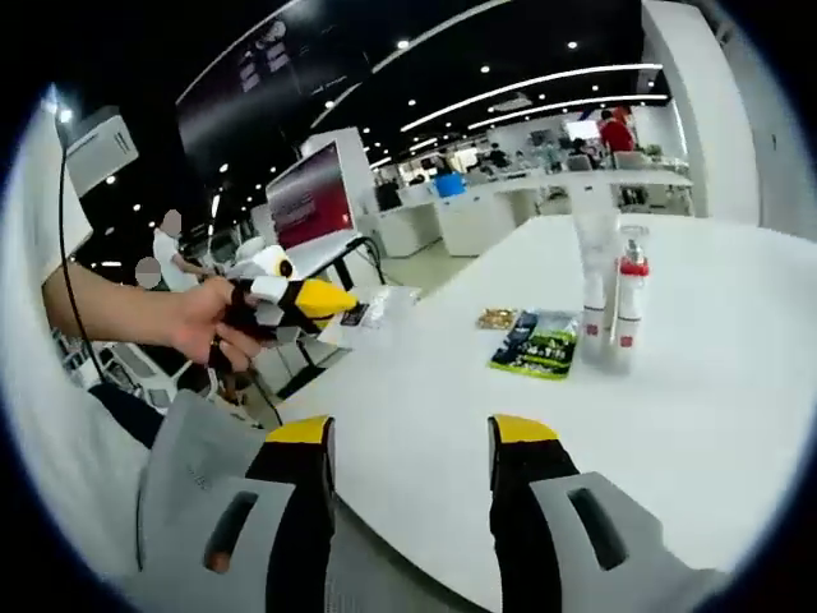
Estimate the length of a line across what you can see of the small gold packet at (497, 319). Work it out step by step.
True size ≈ 6.3 cm
Edge pixels: (479, 318), (514, 320)
Apparent size = sqrt((514 - 479)^2 + (320 - 318)^2) = 35 px
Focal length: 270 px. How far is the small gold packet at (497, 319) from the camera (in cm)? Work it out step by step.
Distance from the camera = focal length * true size / apparent size = 270 * 6.3 / 35 = 48.6 cm
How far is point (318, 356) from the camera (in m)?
1.948
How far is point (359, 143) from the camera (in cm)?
404.0
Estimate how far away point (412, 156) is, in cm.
451.7
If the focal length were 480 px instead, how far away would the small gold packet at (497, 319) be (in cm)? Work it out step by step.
Distance from the camera = focal length * true size / apparent size = 480 * 6.3 / 35 = 86.4 cm
